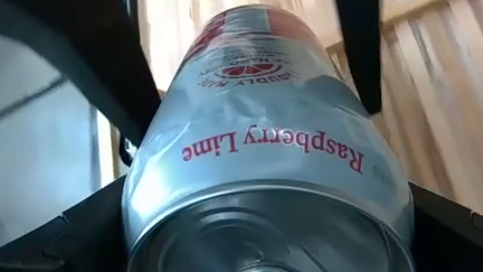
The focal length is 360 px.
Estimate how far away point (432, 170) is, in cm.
35.5
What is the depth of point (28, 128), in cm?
265.9
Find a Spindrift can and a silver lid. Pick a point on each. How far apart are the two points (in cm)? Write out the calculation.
Spindrift can: pixel (268, 219), depth ≈ 6.5 cm
Silver lid: pixel (278, 255), depth ≈ 6.9 cm
Gap across the image ≈ 0.8 cm
Depth gap = 6.9 - 6.5 = 0.4 cm
Total distance = √(gap across the image² + depth gap²) = √(0.8² + 0.4²) = 0.9 cm
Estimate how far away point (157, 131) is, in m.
0.082
